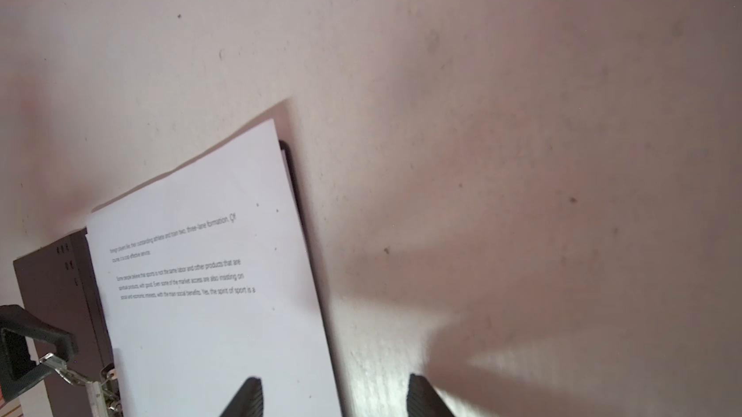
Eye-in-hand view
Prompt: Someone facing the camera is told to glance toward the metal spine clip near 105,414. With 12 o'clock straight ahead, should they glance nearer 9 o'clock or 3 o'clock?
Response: 3 o'clock

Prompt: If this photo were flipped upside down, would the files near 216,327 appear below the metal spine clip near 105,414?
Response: yes

